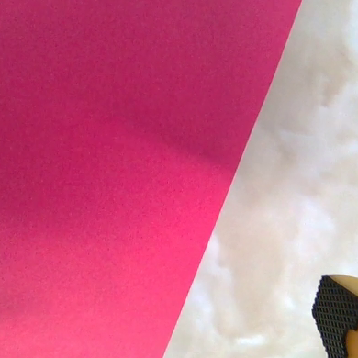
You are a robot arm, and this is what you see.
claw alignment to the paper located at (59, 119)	left 2 centimetres, then up 4 centimetres
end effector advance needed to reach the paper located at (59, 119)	2 centimetres
